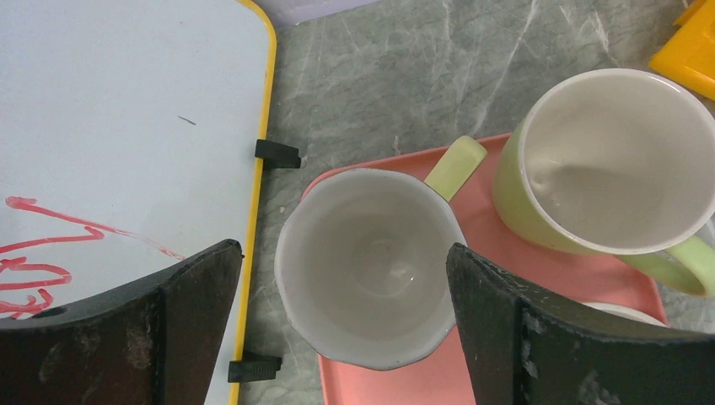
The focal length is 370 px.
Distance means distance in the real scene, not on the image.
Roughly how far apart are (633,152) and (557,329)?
159mm

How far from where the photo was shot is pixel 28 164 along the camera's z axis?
0.175 metres

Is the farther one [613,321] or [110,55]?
[110,55]

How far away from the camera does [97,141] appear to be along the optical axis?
0.642ft

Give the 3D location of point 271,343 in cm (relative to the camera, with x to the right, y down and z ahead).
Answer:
(-6.3, 10.3, 26.9)

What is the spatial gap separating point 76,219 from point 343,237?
0.140 m

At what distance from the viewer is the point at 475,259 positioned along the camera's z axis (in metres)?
0.118

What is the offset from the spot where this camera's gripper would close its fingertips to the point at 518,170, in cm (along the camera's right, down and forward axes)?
(7.7, -3.3, 0.9)

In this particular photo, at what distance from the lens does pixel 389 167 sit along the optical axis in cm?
26.8

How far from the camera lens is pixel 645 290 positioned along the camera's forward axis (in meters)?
0.228

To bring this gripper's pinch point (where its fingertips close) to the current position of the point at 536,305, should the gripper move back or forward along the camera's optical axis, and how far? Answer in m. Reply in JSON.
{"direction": "back", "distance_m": 0.068}

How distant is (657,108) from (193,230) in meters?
0.254

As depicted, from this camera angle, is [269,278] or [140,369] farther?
[269,278]

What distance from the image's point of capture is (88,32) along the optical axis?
19.5 centimetres

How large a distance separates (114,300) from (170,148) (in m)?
0.160

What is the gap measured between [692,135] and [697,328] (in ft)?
0.491

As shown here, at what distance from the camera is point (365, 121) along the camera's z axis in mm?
283

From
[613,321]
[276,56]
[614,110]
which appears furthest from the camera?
[276,56]

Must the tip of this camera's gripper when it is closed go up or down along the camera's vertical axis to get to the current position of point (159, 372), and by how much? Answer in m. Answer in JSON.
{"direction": "down", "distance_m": 0.024}

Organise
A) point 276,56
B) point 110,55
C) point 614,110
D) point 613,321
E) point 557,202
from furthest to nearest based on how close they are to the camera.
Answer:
point 276,56
point 557,202
point 110,55
point 614,110
point 613,321

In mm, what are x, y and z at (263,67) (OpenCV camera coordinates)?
(-70, -103, 274)

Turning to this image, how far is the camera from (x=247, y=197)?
0.847ft

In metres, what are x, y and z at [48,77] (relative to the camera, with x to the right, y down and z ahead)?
(-0.156, -0.064, 0.182)

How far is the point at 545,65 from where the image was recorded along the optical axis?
0.268m

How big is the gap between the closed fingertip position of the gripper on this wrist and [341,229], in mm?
27

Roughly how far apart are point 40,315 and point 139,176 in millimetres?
154

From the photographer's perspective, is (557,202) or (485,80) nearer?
(557,202)
